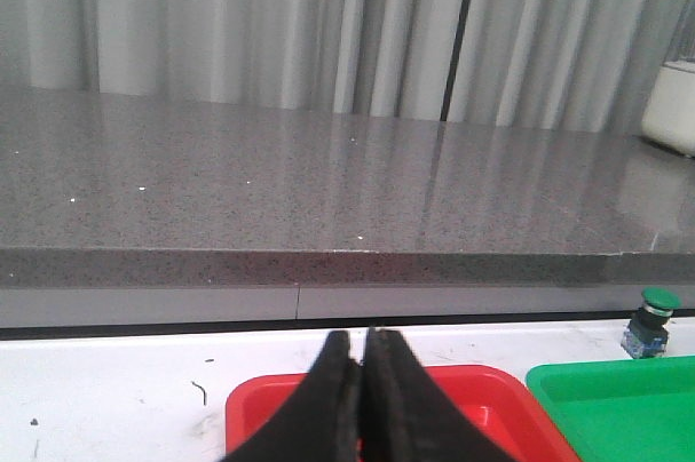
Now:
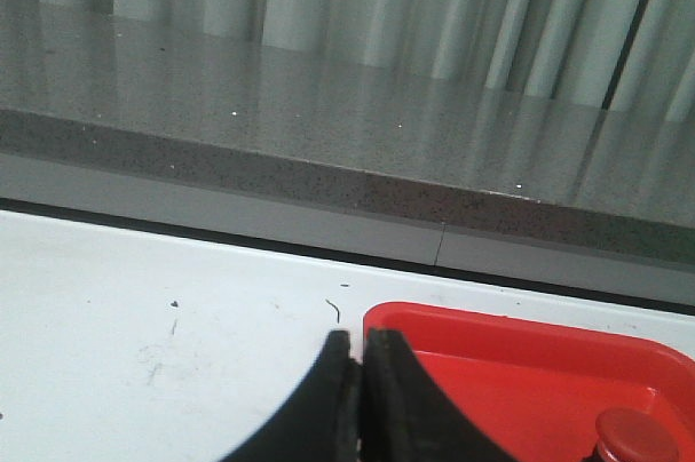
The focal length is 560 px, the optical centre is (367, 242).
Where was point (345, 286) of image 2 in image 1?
[210, 361]
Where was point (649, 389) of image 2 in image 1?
[483, 408]
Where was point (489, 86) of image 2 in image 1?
[337, 111]
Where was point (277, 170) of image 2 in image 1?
[124, 262]
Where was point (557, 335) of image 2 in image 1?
hidden
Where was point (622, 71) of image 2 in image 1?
[453, 86]
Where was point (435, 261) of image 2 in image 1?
[296, 314]
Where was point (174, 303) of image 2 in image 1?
[33, 421]
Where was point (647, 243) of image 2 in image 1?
[473, 271]
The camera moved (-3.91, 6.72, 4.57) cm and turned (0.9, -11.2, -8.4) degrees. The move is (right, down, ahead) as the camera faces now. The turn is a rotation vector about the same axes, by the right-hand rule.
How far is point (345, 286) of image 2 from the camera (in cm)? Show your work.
Match in image 1: (210, 361)
Lens distortion: small
With the camera's turn undone = (210, 361) rotated by (-0.9, 11.2, 8.4) degrees = (307, 350)
Disparity in y = 350 - 286 = 64 px
Pixels from centre = 350 - 242 = 108 px
Depth = (focal length × move down - pixels from centre × move ahead) / disparity = (560 × 6.72 - 108 × 4.57) / 64 = (3763.2 - 493.56) / 64 = 3269.64 / 64 = 51.1 cm
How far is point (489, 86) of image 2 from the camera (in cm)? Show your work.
Match in image 1: (337, 111)
Lens distortion: small
With the camera's turn undone = (337, 111) rotated by (-0.9, 11.2, 8.4) degrees = (466, 124)
Disparity in y = 124 - 86 = 38 px
Pixels from centre = 124 - 242 = -118 px
Depth = (focal length × move down - pixels from centre × move ahead) / disparity = (560 × 6.72 - (-118) × 4.57) / 38 = (3763.2 - (-539.26)) / 38 = 4302.46 / 38 = 113.2 cm
